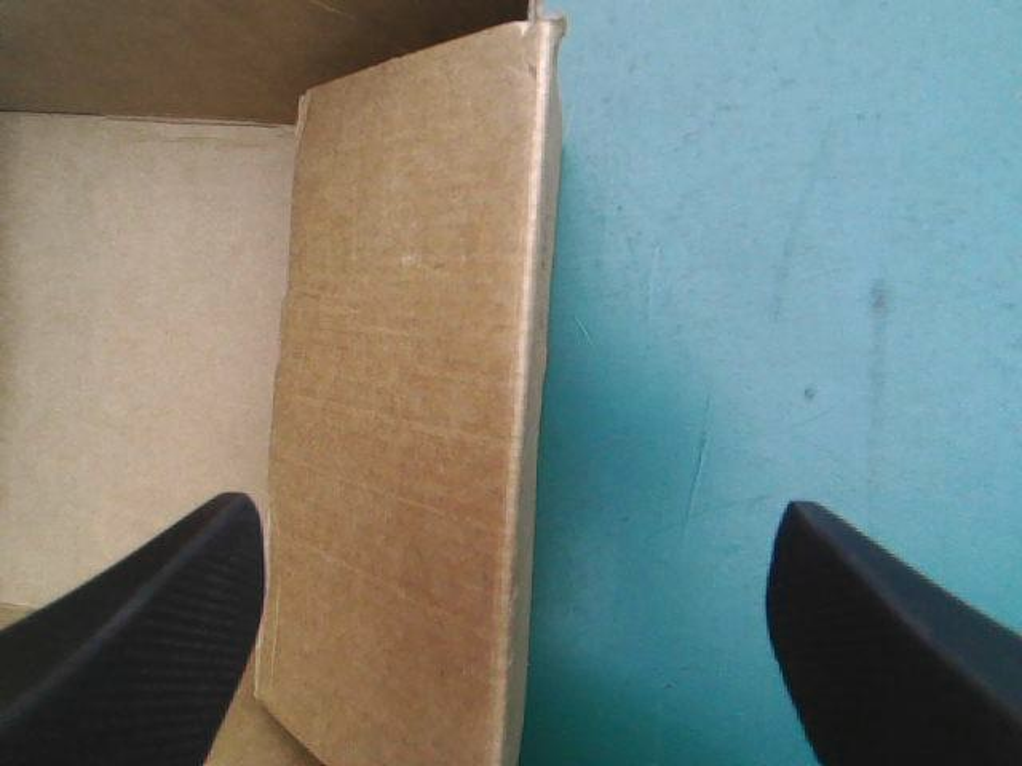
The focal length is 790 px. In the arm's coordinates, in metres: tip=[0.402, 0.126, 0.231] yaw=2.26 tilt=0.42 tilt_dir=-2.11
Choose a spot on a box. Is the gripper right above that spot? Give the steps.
Box: pixel (154, 211)
Spot straight below the gripper: (573, 454)
Gap right in the picture ≈ -0.149 m
Gap up in the picture ≈ 0.082 m
Picture right, in the arm's axes = (cos(yaw), sin(yaw)) = (cos(2.26), sin(2.26)) = (-0.636, 0.772)
Picture up, in the arm's axes = (-sin(yaw), cos(yaw)) = (-0.772, -0.636)
Move = gap right × picture right + gap up × picture up = -0.149 × (-0.636, 0.772) + 0.082 × (-0.772, -0.636) = (0.031, -0.167) m
New position = tip + move = (0.402, 0.126) + (0.031, -0.167) = (0.433, -0.041) m
Distance to move = √(0.031² + (-0.167)²) = 0.170 m
Lined up (within 0.02 m)? 0.170 ≥ 0.02, so no
